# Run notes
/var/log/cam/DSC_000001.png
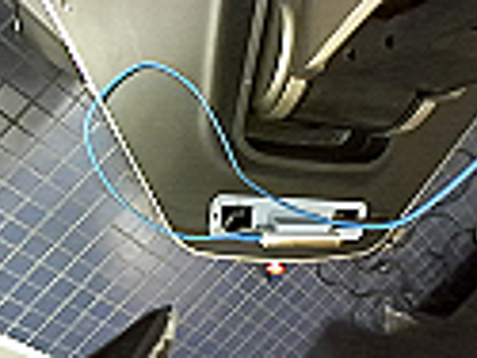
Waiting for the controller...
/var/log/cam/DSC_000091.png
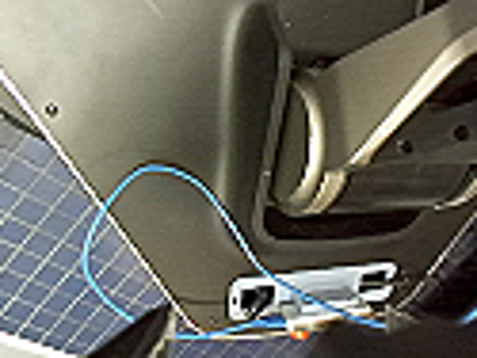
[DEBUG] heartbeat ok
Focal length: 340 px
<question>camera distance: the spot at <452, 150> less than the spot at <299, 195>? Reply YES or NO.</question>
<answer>YES.</answer>
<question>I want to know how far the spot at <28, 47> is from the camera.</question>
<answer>Judging by eye, the spot at <28, 47> is 24.6 centimeters from the camera.</answer>
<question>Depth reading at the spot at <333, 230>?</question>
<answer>The distance between the lens and the spot at <333, 230> is 37.9 centimeters.</answer>
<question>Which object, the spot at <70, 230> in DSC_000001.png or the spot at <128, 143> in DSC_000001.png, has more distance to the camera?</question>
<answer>For the spot at <70, 230> in DSC_000001.png versus the spot at <128, 143> in DSC_000001.png, the deeper object is the spot at <70, 230> in DSC_000001.png.</answer>
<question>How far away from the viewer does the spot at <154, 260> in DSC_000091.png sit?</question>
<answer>Along the camera's viewing axis, the spot at <154, 260> in DSC_000091.png is 33.1 centimeters out.</answer>
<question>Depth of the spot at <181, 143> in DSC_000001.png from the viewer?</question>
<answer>The picture puts the spot at <181, 143> in DSC_000001.png at a depth of 37.4 centimeters.</answer>
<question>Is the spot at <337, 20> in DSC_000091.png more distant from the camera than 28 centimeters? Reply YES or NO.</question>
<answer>YES.</answer>
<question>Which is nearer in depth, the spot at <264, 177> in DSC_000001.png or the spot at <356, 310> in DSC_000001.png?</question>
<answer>Checking the spot at <264, 177> in DSC_000001.png against the spot at <356, 310> in DSC_000001.png, the one with less depth is the spot at <264, 177> in DSC_000001.png.</answer>
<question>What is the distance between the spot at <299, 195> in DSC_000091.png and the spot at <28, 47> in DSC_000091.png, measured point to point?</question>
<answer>Measured point to point, the spot at <299, 195> in DSC_000091.png and the spot at <28, 47> in DSC_000091.png are 23.5 centimeters apart.</answer>
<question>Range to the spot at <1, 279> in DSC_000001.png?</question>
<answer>The distance from the camera to the spot at <1, 279> in DSC_000001.png comes out to 69.1 centimeters.</answer>
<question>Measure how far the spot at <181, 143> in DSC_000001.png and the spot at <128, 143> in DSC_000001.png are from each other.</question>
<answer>A string stretched from the spot at <181, 143> in DSC_000001.png to the spot at <128, 143> in DSC_000001.png would measure 5.7 centimeters.</answer>
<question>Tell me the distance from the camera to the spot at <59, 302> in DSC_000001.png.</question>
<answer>The spot at <59, 302> in DSC_000001.png sits 75.1 centimeters from the camera.</answer>
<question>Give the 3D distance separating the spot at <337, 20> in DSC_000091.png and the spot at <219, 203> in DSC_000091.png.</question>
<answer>As the crow flies, the spot at <337, 20> in DSC_000091.png to the spot at <219, 203> in DSC_000091.png is 22.2 centimeters.</answer>
